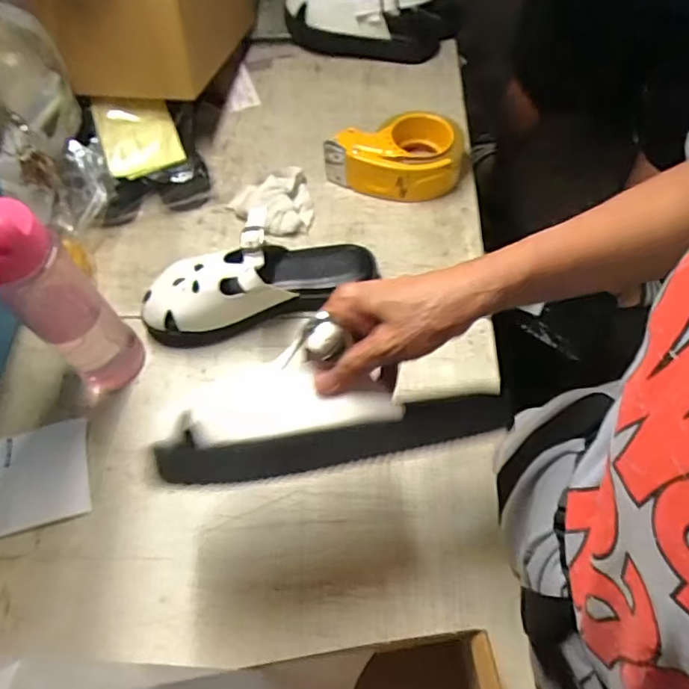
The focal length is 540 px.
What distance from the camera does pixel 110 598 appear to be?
48.8 cm

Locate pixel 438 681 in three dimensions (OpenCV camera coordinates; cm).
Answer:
(7.5, 27.0, 43.7)

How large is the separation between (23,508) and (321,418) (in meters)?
0.360

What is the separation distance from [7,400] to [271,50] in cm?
62.5

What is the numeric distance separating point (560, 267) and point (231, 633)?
1.289 ft

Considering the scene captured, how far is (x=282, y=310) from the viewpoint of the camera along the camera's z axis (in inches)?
23.61

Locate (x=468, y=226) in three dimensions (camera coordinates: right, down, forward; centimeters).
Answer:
(15.2, -14.4, 66.7)

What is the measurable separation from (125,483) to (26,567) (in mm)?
109

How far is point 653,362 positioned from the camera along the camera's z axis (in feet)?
0.726

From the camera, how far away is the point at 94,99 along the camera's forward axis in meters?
0.673

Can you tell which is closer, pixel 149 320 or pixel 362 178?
pixel 149 320

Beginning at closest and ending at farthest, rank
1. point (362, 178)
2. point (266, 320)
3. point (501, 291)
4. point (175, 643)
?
point (501, 291) < point (175, 643) < point (266, 320) < point (362, 178)

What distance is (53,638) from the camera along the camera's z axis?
46.9 cm

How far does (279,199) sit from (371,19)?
32.1 centimetres

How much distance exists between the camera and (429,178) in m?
0.661

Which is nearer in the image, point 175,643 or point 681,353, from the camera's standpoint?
point 681,353

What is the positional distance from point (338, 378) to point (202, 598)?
273 mm

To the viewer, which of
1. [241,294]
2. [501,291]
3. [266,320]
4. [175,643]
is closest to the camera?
[501,291]

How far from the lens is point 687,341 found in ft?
0.670

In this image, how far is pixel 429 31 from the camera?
2.707ft

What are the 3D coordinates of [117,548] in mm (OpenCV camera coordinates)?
(-212, 191, 508)

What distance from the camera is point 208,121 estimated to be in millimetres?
760

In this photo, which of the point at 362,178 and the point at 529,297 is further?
the point at 362,178
